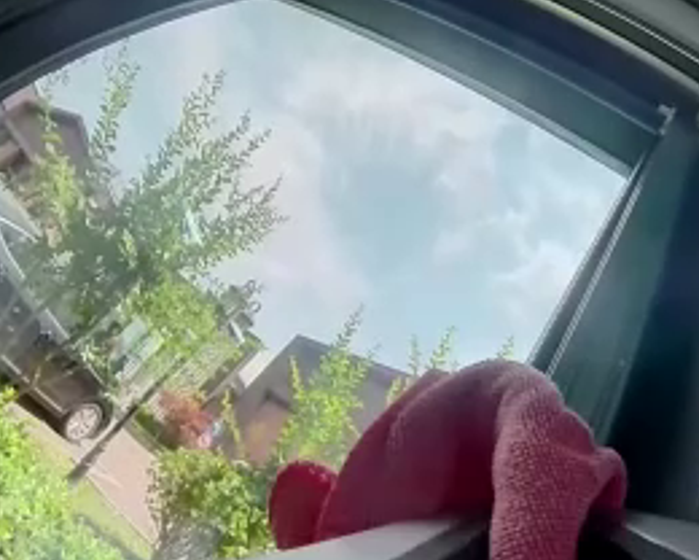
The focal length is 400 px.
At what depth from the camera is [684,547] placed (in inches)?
2.03

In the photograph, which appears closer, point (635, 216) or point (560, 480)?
point (560, 480)

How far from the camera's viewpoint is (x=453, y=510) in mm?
94

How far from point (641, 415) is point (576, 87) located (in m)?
0.33

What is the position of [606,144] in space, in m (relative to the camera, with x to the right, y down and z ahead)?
(0.259, -0.156, 0.364)

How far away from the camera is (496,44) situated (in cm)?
36.0

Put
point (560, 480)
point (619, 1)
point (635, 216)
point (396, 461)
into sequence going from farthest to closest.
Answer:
point (619, 1)
point (635, 216)
point (396, 461)
point (560, 480)

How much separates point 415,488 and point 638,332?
0.373 feet

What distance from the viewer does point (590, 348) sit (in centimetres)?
13.9

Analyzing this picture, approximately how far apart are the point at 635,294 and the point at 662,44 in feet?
1.10

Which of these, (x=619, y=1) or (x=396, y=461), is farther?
(x=619, y=1)

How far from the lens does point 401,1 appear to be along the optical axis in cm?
41.1

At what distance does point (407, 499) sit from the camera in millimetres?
102

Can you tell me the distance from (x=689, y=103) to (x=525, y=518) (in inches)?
16.05

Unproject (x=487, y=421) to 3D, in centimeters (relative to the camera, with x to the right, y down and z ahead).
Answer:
(3.4, 3.7, 9.9)

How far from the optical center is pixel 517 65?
36.4 cm

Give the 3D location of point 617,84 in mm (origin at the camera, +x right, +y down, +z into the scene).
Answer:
(229, -193, 303)

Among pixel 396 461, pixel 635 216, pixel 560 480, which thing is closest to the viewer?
pixel 560 480

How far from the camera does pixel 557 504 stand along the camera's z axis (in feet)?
0.24

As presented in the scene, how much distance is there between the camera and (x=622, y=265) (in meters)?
0.17

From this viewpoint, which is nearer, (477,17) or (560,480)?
(560,480)

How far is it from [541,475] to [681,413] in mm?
65

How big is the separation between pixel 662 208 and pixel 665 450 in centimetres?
16.8
